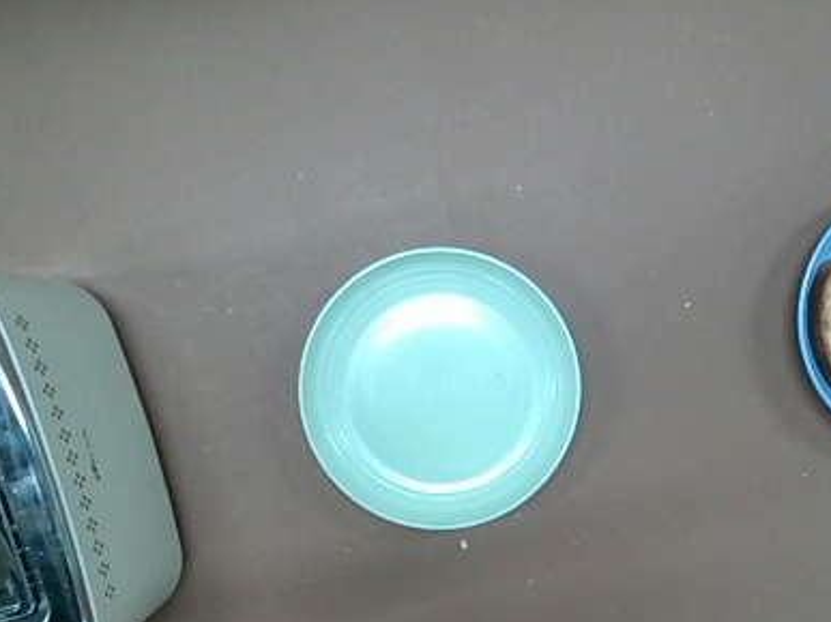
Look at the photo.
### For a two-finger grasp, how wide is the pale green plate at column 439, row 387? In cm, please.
19.8 centimetres

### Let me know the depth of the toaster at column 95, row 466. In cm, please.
49.1 centimetres

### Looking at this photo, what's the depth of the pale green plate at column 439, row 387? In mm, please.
600 millimetres

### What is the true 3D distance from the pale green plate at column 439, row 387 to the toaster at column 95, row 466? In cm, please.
23.6 centimetres

